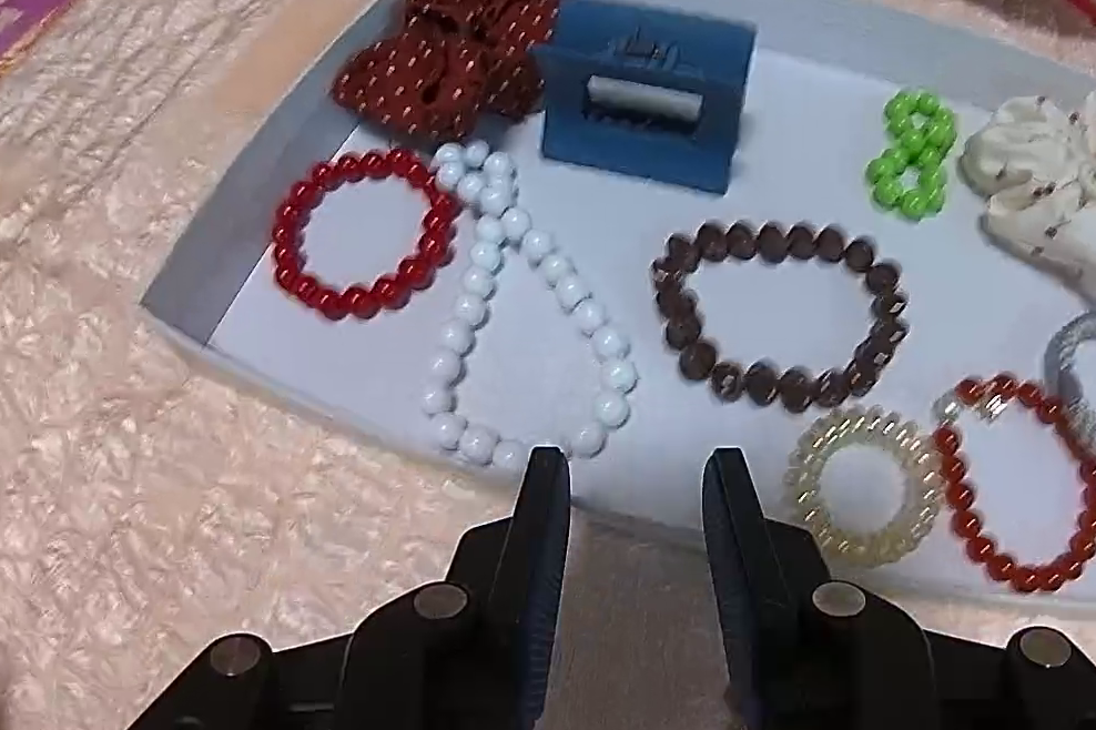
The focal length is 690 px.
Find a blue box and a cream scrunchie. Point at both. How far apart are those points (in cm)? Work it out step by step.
Blue box: pixel (645, 92), depth ≈ 20.6 cm
Cream scrunchie: pixel (1069, 193), depth ≈ 18.9 cm
Difference in the image plane ≈ 14.3 cm
Depth difference = 20.6 - 18.9 = 1.7 cm
Total distance = sqrt(difference in the image plane^2 + depth difference^2) = sqrt(14.3^2 + 1.7^2) = 14.4 cm
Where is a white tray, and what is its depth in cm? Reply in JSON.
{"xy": [798, 118], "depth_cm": 24.2}
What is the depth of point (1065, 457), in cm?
16.6
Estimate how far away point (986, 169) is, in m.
0.212
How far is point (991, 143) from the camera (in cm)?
21.1
